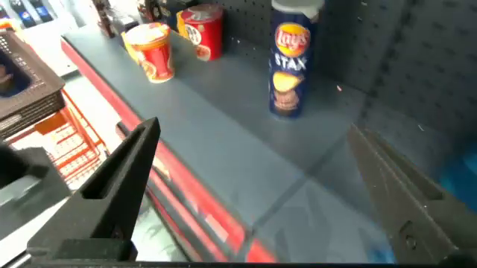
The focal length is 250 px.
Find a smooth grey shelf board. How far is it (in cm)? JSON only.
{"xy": [254, 153], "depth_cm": 40.4}
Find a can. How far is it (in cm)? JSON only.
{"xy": [295, 14], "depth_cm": 31.7}
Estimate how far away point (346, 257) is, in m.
0.29
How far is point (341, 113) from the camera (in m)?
0.45
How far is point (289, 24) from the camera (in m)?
0.33
